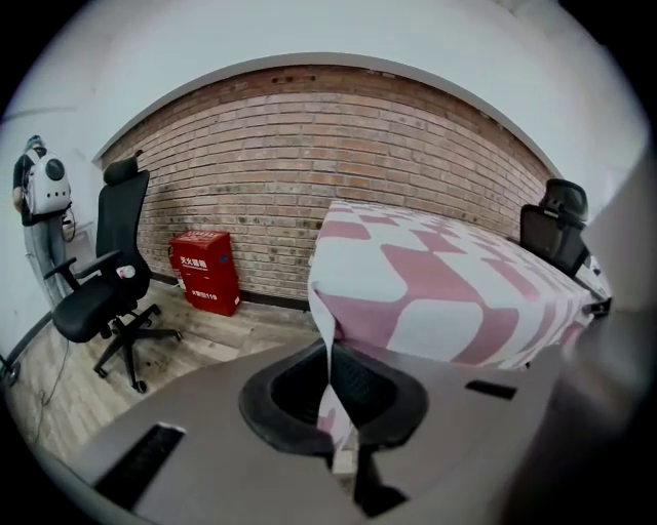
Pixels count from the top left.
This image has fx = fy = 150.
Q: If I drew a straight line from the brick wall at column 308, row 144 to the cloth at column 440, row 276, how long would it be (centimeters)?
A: Approx. 80.8 centimeters
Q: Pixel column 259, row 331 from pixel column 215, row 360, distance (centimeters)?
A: Approx. 30.8 centimeters
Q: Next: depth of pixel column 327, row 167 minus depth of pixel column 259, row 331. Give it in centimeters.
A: Approx. -17.6 centimeters
